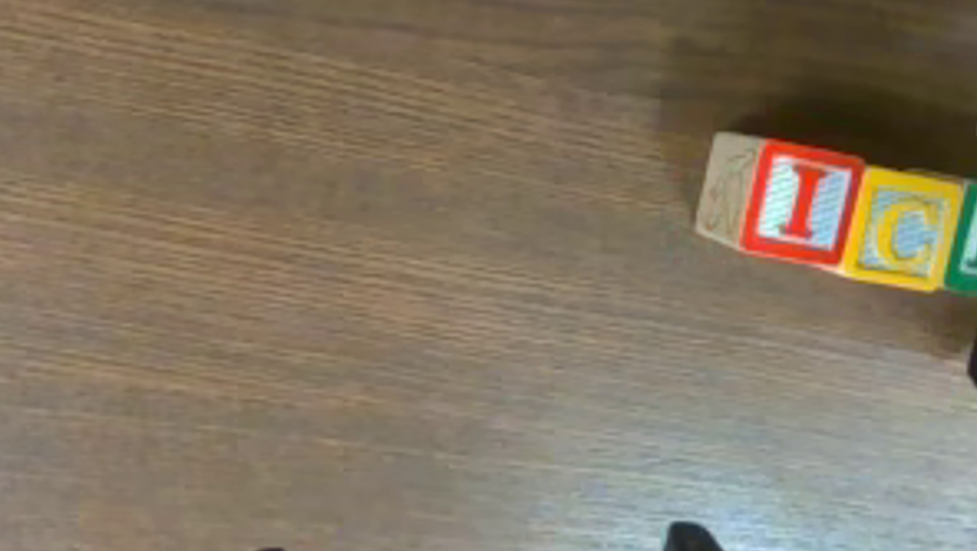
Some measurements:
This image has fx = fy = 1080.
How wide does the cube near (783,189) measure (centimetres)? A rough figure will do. 4 centimetres
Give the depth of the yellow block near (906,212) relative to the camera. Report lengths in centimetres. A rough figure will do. 28 centimetres
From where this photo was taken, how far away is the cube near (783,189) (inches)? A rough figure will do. 11 inches
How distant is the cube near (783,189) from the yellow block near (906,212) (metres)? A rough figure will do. 0.04 metres
